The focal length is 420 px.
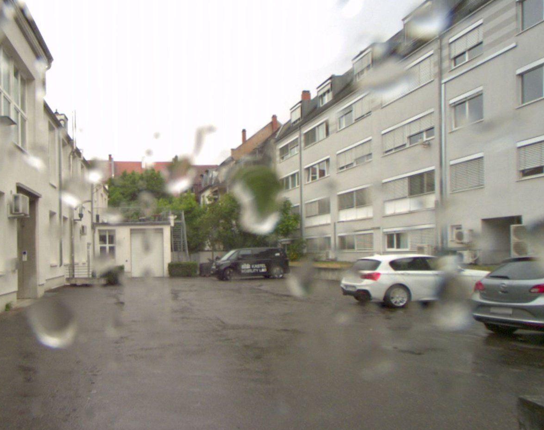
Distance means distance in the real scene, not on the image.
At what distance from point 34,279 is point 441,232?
20.6 m

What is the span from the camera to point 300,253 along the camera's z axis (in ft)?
121

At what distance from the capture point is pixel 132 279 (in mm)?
25493

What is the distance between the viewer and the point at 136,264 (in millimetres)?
29883

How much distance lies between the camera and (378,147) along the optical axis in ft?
99.7

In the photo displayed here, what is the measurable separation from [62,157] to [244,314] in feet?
43.3

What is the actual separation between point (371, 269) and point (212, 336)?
575cm

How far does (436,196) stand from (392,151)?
5.78 meters

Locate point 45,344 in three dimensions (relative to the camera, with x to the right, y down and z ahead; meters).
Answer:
(-4.01, 2.31, 6.63)

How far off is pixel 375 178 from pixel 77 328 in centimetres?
2495

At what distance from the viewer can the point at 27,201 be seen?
11.7 meters

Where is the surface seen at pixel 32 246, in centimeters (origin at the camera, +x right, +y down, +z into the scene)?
(-785, 96, 1237)

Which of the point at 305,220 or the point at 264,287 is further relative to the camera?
the point at 305,220

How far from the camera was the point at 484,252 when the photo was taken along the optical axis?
75.6 feet

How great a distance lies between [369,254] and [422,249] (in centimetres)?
526

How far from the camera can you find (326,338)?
880 centimetres

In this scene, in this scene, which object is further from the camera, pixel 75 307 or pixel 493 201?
pixel 493 201

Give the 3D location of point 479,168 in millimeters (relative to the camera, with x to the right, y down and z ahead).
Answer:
(9014, -1980, 23605)

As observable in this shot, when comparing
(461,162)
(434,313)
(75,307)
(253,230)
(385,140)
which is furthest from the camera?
(253,230)

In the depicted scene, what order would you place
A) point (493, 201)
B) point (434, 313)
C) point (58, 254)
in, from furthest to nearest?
point (493, 201) → point (58, 254) → point (434, 313)

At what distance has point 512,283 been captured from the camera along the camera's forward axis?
807cm

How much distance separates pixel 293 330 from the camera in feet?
31.7
